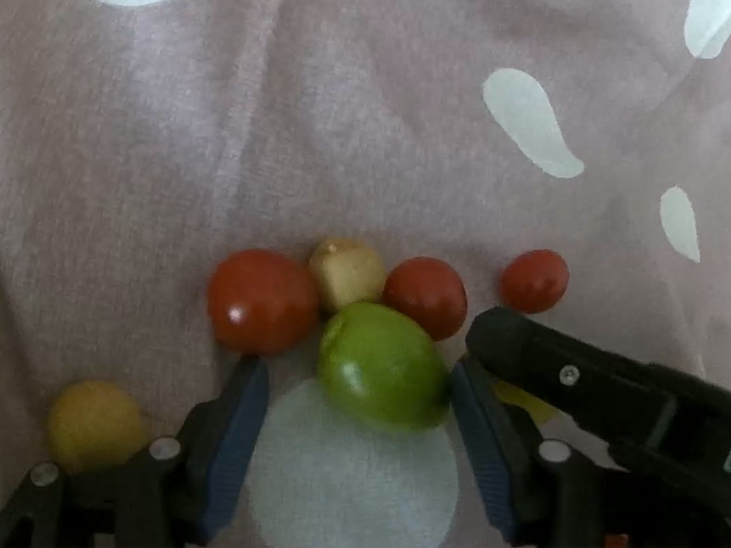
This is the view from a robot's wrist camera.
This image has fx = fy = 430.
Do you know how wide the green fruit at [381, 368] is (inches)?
~1.5 in
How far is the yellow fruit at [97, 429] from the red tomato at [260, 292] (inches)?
~2.2 in
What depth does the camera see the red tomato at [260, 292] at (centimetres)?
~11.1 cm
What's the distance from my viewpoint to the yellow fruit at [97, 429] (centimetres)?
~8.3 cm
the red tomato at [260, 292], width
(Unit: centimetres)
~3.0 cm
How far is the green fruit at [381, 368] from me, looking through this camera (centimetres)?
~11.0 cm
